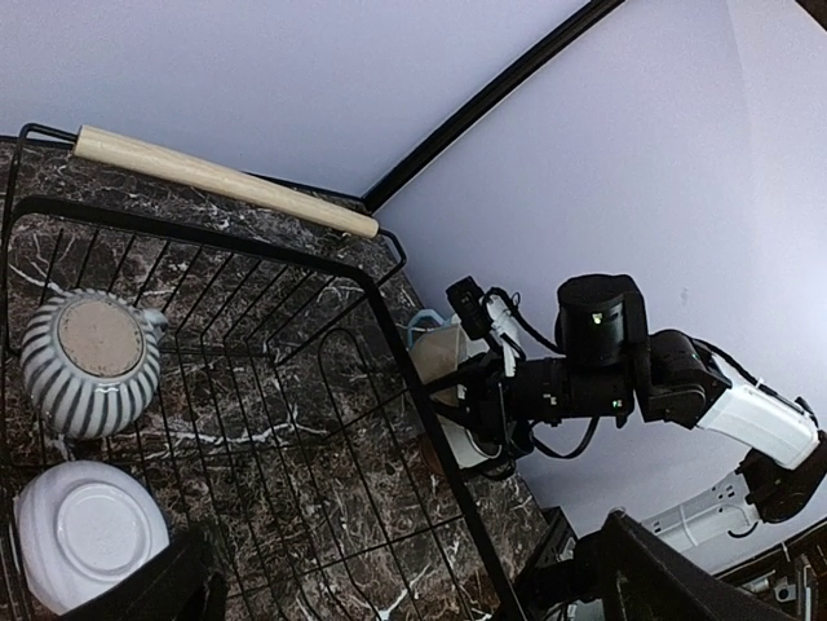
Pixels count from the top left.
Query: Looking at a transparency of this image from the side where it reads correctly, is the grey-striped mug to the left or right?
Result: left
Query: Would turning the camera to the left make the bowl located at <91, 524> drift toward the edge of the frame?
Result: no
